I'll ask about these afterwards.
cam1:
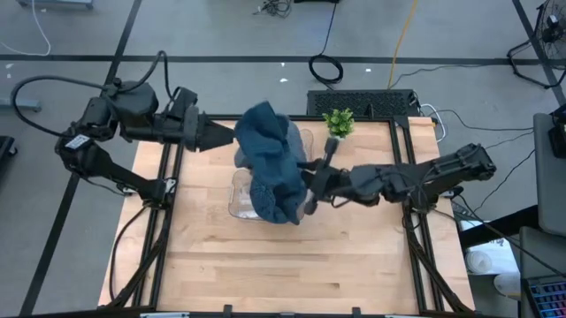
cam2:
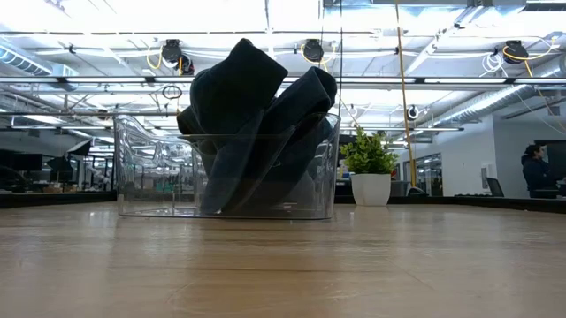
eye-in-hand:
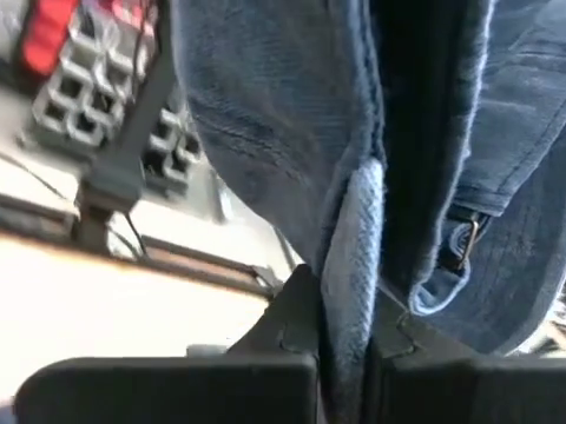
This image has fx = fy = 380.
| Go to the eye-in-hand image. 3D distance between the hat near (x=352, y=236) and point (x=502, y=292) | 11.5 cm |
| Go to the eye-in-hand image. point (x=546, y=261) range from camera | 15.1 cm |
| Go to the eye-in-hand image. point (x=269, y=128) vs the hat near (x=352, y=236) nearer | the hat near (x=352, y=236) |
